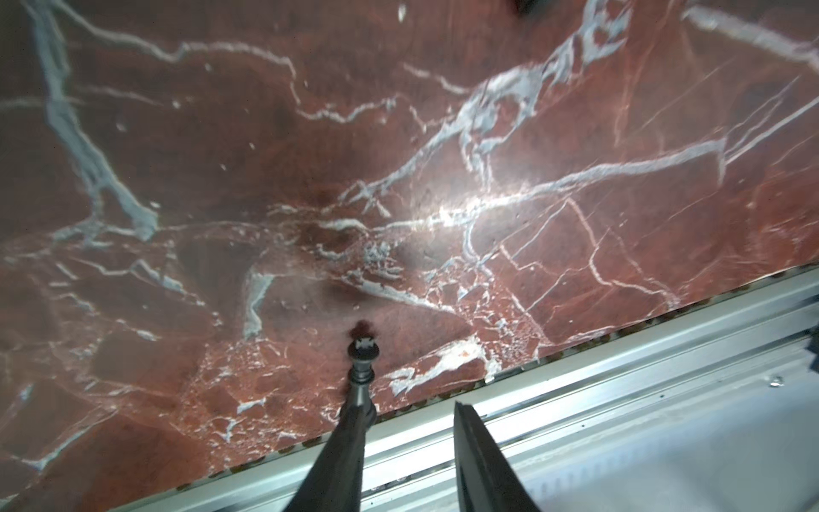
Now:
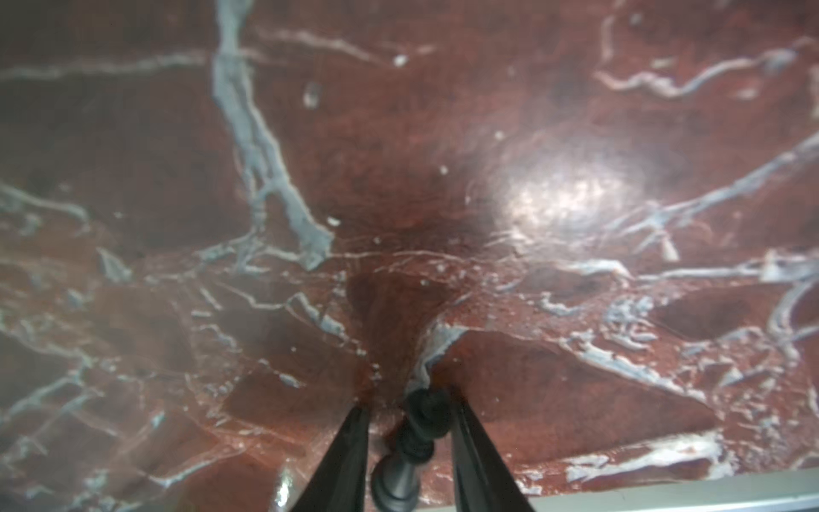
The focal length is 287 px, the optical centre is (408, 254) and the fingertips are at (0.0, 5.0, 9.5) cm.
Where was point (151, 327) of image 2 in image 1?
[13, 301]
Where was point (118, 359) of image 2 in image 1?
out of view
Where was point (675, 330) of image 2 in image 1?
[412, 263]
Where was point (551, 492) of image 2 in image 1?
[387, 407]
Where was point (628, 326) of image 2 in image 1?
[381, 263]
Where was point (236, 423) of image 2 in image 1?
[106, 384]
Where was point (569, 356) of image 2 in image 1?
[353, 289]
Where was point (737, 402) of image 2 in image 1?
[475, 311]
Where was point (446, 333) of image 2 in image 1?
[261, 280]
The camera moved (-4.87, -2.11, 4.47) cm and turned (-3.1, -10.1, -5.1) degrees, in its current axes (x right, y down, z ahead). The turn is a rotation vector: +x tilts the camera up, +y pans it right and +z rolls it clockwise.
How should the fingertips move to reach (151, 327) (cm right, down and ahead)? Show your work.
In image 1: (13, 301)
Lens distortion: small
With the camera's turn undone = (13, 301) rotated by (3.1, 10.1, 5.1) degrees = (131, 251)
Shift in y = 251 - 327 = -76 px
Pixels from centre = 251 - 254 = -3 px
Depth = (focal length * move down - pixels from centre * move ahead) / shift = (287 * (-2.11) - (-3) * 4.47) / (-76) = (-605.57 - (-13.41)) / (-76) = -592.16 / (-76) = 7.8 cm
Right of the camera = (x - centre x) * depth / focal length = (151 - 408) * 7.8 / 287 = -7.0 cm
Down from the camera = (y - centre y) * depth / focal length = (327 - 254) * 7.8 / 287 = 2.0 cm
From the fingertips = (right, down, depth) - fingertips = (-7.0, 2.0, 7.8) - (0.0, 5.0, 9.5) = (-7.0, -3.0, -1.7) cm
Is that point where the fingertips would close? no
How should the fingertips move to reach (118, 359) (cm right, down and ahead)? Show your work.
In image 1: out of view, so can't triangulate
Depth by eye: about 8.5 cm
Right of the camera: about -8.7 cm
Down from the camera: about 2.9 cm
From the fingertips = (right, down, depth) - fingertips = (-8.7, 2.9, 8.5) - (0.0, 5.0, 9.5) = (-8.7, -2.1, -1.0) cm
Is that point where the fingertips would close? no
